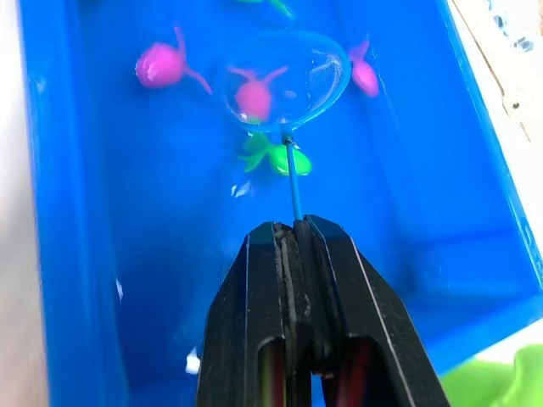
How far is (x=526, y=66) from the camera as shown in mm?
325

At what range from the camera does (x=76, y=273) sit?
0.250 feet

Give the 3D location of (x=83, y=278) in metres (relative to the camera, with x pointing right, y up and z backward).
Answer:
(-0.044, -0.018, -0.077)

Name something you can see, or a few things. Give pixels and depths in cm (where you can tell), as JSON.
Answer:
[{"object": "small round net", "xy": [285, 76]}, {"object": "pink fish", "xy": [252, 96], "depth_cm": 16.4}]

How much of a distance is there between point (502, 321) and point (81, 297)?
0.163 m

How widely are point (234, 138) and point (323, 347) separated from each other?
0.131 m

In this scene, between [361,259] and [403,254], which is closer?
[361,259]

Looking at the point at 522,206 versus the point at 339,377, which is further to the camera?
the point at 522,206

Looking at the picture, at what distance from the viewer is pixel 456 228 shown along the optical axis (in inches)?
7.01

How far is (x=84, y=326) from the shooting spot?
75mm

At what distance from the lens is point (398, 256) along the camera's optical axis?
0.653 ft

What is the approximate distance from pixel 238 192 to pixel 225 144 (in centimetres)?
2.6

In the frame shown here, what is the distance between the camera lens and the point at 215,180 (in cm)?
16.3

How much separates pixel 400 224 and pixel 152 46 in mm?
171

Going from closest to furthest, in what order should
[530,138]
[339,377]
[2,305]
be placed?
[339,377] → [2,305] → [530,138]

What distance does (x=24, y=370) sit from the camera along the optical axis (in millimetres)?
117

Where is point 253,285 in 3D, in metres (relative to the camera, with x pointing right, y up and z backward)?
(-0.004, -0.016, -0.064)

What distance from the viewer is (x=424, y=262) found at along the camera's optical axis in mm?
195
